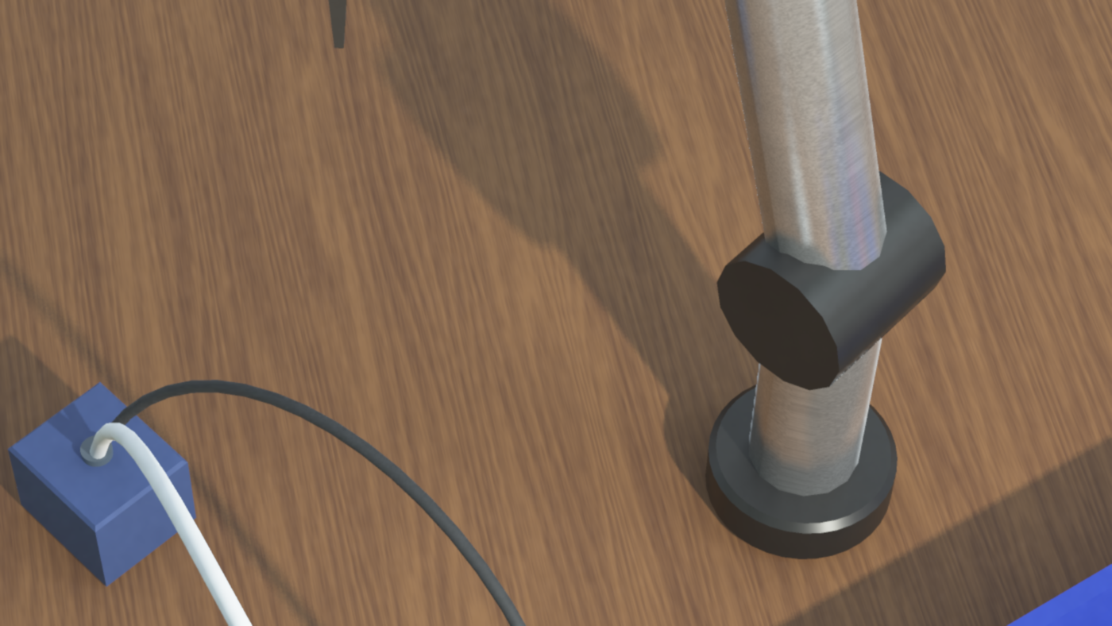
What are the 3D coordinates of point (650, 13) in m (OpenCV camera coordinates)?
(0.062, -0.195, 1.825)

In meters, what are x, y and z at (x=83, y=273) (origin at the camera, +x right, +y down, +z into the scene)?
(-0.285, -0.024, 1.687)

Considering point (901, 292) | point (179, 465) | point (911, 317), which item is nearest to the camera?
point (901, 292)

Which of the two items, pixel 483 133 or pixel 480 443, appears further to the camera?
pixel 483 133

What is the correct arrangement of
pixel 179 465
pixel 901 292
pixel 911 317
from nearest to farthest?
pixel 901 292
pixel 179 465
pixel 911 317

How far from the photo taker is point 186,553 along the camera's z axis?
1570 mm

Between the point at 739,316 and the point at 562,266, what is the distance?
26.4 cm

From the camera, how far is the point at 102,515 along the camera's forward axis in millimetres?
1512

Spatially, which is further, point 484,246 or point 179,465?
point 484,246

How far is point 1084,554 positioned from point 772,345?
0.854 feet

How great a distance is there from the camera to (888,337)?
167.1cm

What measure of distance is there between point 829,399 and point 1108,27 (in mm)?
465

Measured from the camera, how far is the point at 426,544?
1.58 metres

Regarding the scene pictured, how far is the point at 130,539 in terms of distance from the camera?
154.1cm

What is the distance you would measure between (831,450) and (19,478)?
17.74 inches

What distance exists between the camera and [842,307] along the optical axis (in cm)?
140.3

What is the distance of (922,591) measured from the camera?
1565 mm

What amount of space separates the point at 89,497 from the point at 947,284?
1.758ft

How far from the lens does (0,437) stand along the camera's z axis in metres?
1.61

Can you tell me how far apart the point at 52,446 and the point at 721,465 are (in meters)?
0.37

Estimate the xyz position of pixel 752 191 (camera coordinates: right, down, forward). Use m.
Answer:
(0.122, -0.076, 1.737)

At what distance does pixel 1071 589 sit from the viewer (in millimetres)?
1480
